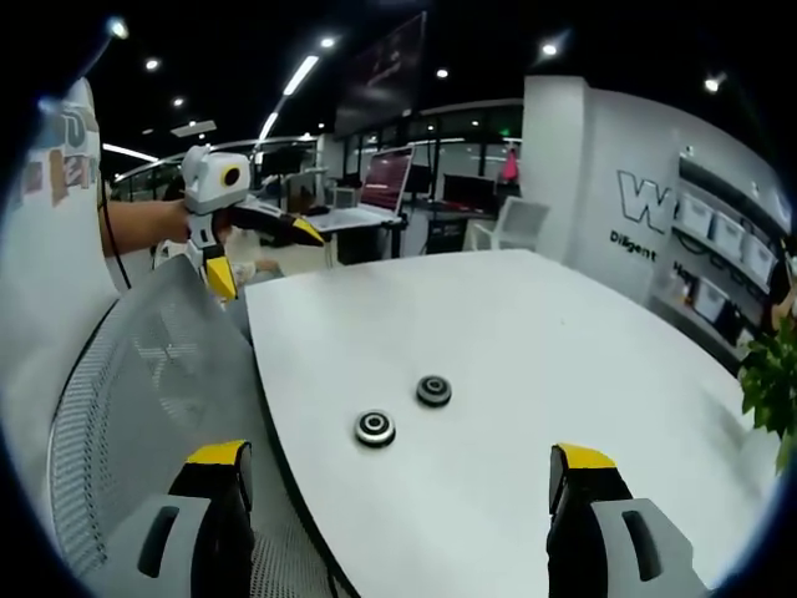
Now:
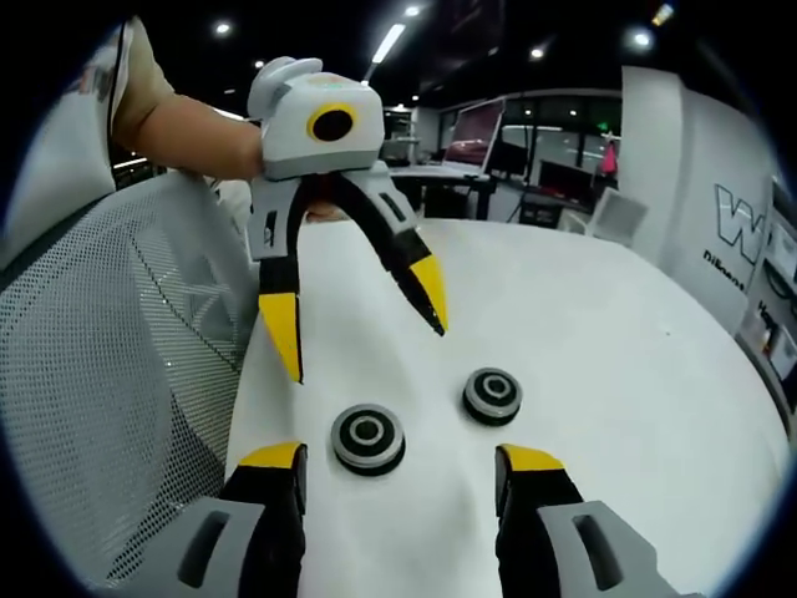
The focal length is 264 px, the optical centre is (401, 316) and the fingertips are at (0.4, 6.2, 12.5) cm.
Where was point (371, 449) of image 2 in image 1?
[377, 431]
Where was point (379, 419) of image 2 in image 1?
[380, 416]
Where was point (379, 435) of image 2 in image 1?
[381, 424]
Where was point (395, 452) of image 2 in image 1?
[392, 430]
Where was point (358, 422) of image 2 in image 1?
[369, 418]
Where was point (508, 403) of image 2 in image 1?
[443, 392]
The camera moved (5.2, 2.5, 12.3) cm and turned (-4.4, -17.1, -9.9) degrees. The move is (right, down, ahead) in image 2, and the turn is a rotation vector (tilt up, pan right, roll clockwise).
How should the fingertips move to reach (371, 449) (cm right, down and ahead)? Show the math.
In image 1: (377, 431)
Lens distortion: small
Corrected for the turn = (377, 431) rotated by (4.4, 17.1, 9.9) degrees = (438, 409)
Disparity in x = 438 - 371 = 67 px
Pixels from centre = 438 - 401 = 37 px
Depth = (focal length * move right - pixels from centre * move ahead) / disparity = (264 * 5.2 - 37 * 12.3) / 67 = (1372.8 - 455.1) / 67 = 917.7 / 67 = 13.7 cm
Right of the camera ≈ -1.7 cm
Down from the camera ≈ 7.6 cm
Offset = (right, down, depth) - fingertips = (-1.7, 7.6, 13.7) - (0.4, 6.2, 12.5) = (-2.1, 1.4, 1.2) cm
If I closed now, would that point be between the fingertips? maybe
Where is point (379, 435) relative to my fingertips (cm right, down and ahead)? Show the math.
In image 1: (381, 424)
Lens distortion: small
Corrected for the turn = (381, 424) rotated by (4.4, 17.1, 9.9) degrees = (443, 404)
Disparity in x = 443 - 379 = 64 px
Pixels from centre = 443 - 401 = 42 px
Depth = (focal length * move right - pixels from centre * move ahead) / disparity = (264 * 5.2 - 42 * 12.3) / 64 = (1372.8 - 516.6) / 64 = 856.2 / 64 = 13.4 cm
Right of the camera ≈ -1.2 cm
Down from the camera ≈ 6.4 cm
Offset = (right, down, depth) - fingertips = (-1.2, 6.4, 13.4) - (0.4, 6.2, 12.5) = (-1.6, 0.2, 0.9) cm
If I closed now, would that point be between the fingertips? maybe
